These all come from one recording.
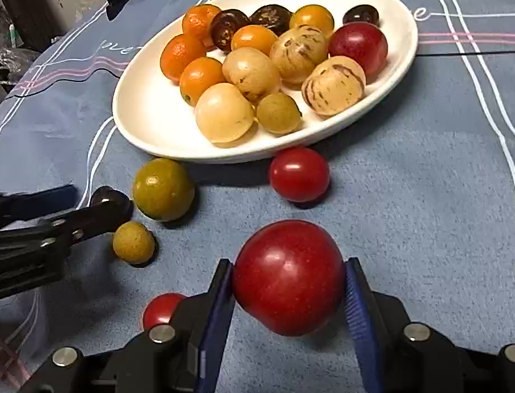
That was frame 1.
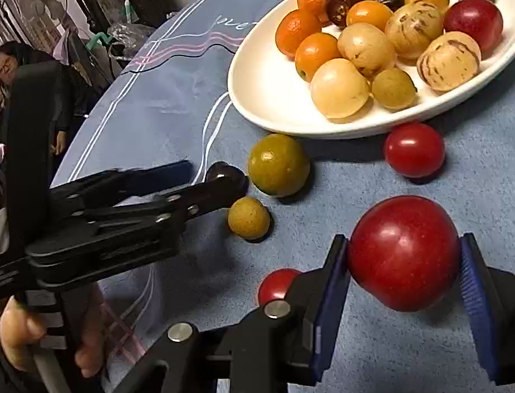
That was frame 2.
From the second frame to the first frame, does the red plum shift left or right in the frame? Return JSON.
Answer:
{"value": "left"}
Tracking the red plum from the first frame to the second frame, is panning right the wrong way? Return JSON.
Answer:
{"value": "no"}
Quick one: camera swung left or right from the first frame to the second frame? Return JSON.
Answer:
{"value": "left"}
